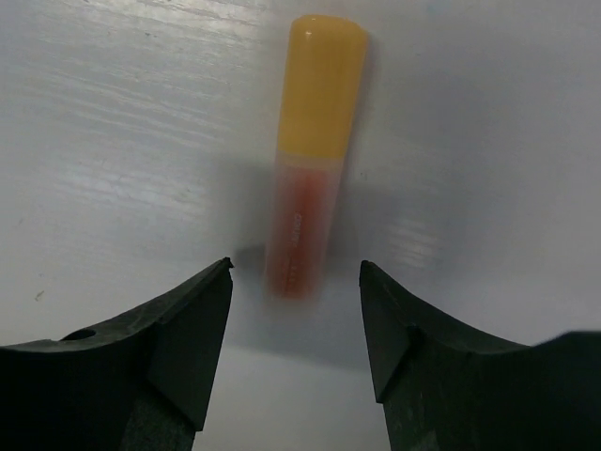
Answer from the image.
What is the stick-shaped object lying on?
a pale, flat surface

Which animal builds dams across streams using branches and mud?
a beaver

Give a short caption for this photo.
Gripper above a yellow-orange and red stick

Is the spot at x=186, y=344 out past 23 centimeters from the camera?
No.

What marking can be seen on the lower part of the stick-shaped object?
small, pale lettering

